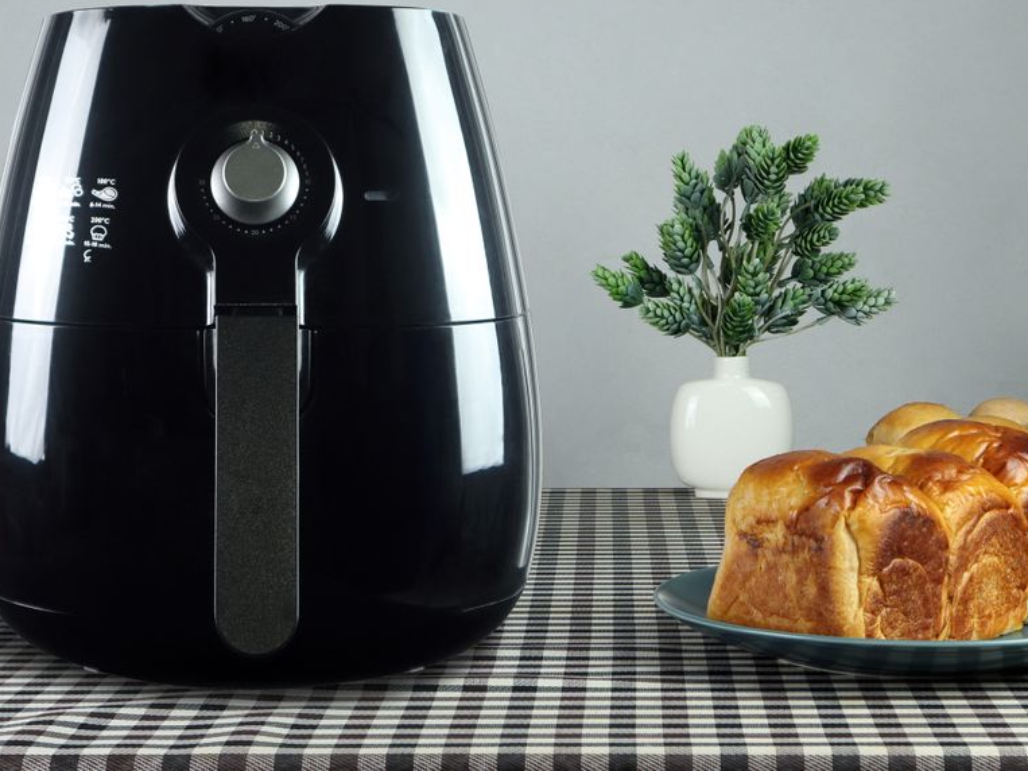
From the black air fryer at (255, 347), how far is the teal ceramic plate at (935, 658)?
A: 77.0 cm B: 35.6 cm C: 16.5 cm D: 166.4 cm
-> B
